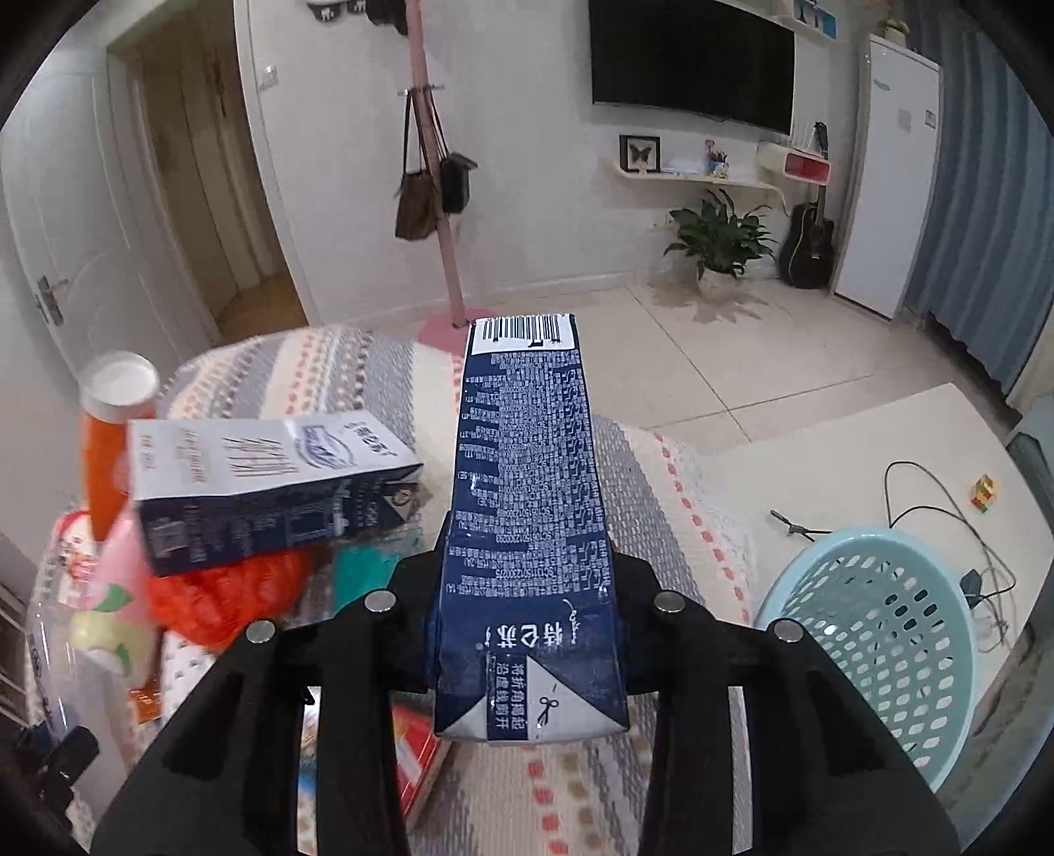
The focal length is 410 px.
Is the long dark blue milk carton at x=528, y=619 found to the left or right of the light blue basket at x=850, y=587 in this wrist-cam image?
left
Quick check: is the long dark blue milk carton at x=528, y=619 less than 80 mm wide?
Yes.
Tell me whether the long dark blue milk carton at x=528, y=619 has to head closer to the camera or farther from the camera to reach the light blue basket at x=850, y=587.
farther
